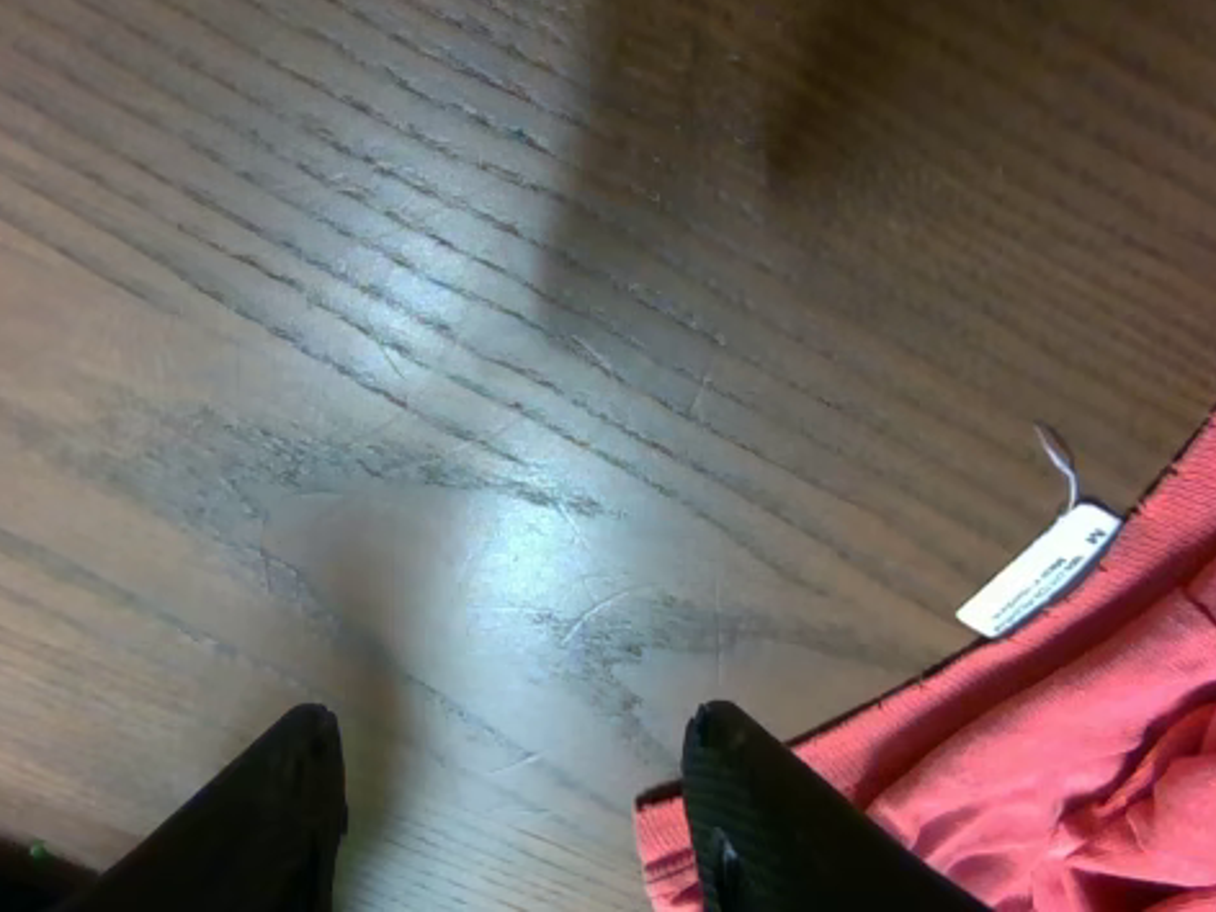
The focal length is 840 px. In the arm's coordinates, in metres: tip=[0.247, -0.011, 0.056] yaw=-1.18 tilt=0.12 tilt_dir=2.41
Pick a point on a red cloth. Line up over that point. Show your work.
Red cloth: at (1093, 769)
Where the gripper would land: (548, 455)
Error right in the picture ≈ 0.111 m
Error up in the picture ≈ -0.058 m
Picture right, in the arm's axes = (cos(yaw), sin(yaw)) = (cos(-1.18), sin(-1.18)) = (0.381, -0.925)
Picture up, in the arm's axes = (-sin(yaw), cos(yaw)) = (0.925, 0.381)
Move = error right × picture right + error up × picture up = 0.111 × (0.381, -0.925) + (-0.058) × (0.925, 0.381) = (-0.011, -0.125) m
Target = tip + move = (0.247, -0.011) + (-0.011, -0.125) = (0.236, -0.136) m
Distance to move = √((-0.011)² + (-0.125)²) = 0.125 m
Lined up before the move (within 0.02 m)? 0.125 ≥ 0.02, so no
